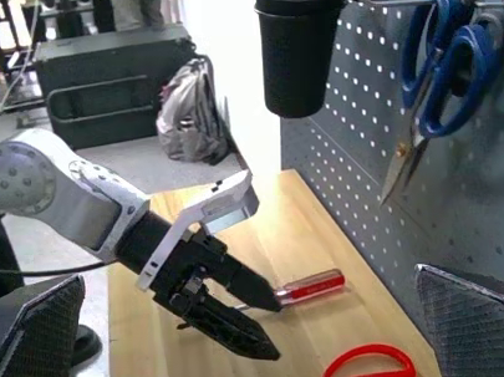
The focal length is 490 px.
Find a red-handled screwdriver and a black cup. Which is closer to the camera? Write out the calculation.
Red-handled screwdriver: at (325, 283), depth ≈ 50.3 cm
Black cup: at (296, 24), depth ≈ 39.7 cm
Depths: 39.7 < 50.3
Closer to the camera: black cup
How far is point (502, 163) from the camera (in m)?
0.321
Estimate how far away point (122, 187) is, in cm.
37.7
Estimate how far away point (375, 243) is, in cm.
55.5
